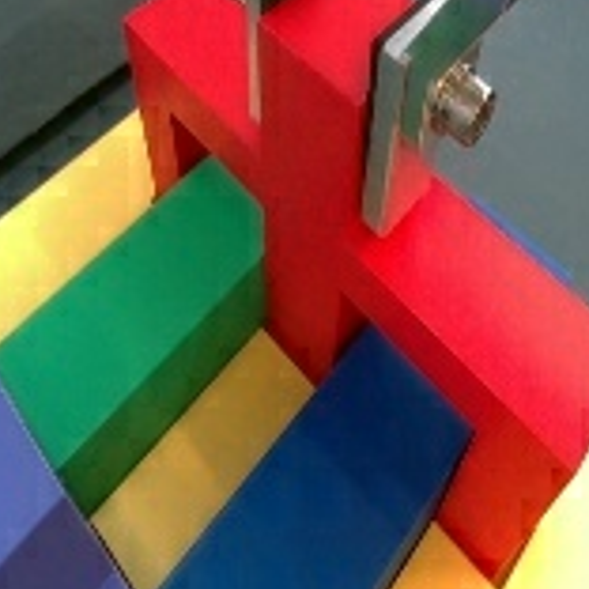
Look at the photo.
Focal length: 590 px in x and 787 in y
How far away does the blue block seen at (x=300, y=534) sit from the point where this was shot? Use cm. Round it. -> Estimated at 15 cm.
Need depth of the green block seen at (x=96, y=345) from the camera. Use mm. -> Maybe 170 mm.
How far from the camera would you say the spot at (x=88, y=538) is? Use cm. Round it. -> Roughly 11 cm.
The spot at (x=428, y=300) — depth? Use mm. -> It's about 136 mm away.
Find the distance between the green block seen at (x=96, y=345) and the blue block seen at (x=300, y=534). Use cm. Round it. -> Somewhere around 7 cm.
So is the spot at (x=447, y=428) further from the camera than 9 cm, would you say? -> yes
